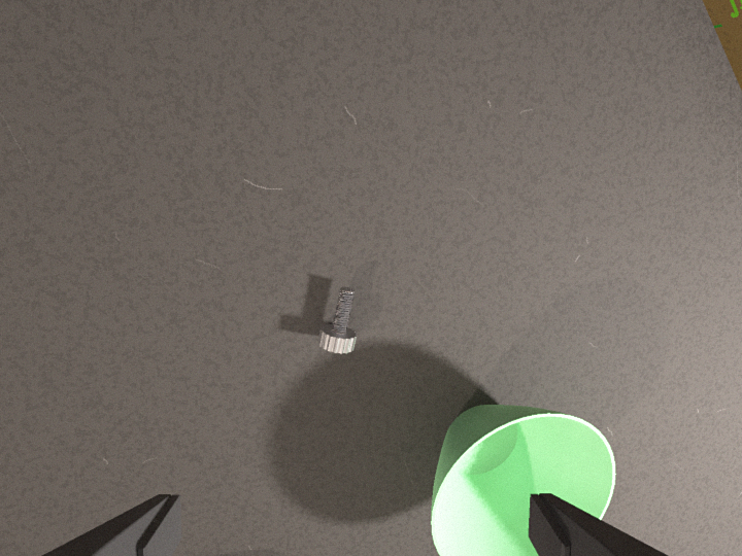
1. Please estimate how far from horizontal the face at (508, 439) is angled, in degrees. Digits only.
0
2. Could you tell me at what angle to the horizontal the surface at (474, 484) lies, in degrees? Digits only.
59
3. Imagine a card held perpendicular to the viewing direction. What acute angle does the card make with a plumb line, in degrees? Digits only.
68
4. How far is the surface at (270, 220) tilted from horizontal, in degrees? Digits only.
0
